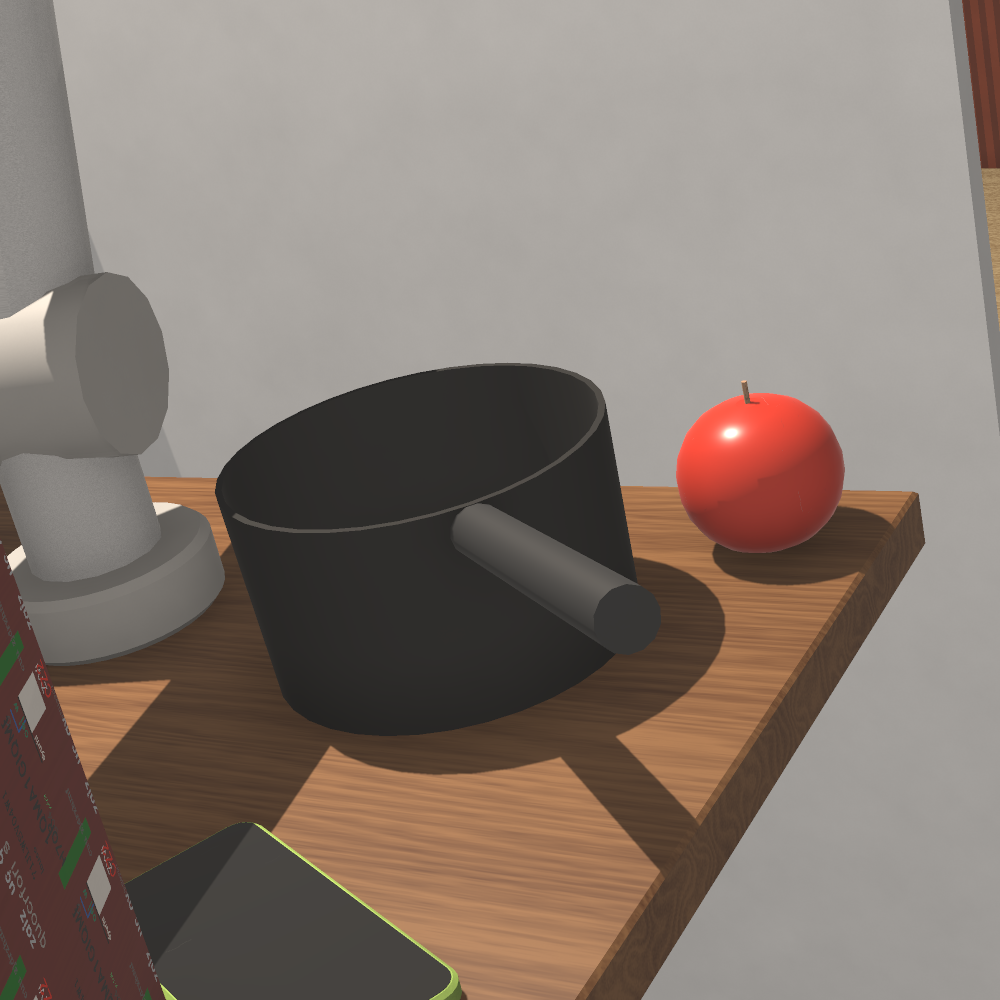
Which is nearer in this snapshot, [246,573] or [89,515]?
[246,573]

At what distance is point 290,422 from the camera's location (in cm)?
85.1

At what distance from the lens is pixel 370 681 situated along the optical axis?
2.466ft

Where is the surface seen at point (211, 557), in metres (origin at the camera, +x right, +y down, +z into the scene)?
(-0.141, 0.028, 0.914)

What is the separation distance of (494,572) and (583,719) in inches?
3.97

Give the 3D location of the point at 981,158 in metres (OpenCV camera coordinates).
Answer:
(0.867, -0.615, 3.356)

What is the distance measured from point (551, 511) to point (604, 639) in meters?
0.181

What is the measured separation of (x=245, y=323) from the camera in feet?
3.759

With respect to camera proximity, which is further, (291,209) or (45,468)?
(291,209)

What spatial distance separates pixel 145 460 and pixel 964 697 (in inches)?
21.82

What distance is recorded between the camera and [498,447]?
0.876m

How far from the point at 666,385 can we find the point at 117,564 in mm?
318

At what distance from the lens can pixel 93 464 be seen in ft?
2.862

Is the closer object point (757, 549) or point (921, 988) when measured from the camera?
point (757, 549)

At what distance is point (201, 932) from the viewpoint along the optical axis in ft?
2.134

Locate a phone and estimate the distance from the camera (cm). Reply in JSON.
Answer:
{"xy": [273, 929], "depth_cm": 64.3}

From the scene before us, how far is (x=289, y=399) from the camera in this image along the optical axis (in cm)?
115.7

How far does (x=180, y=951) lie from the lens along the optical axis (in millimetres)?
643
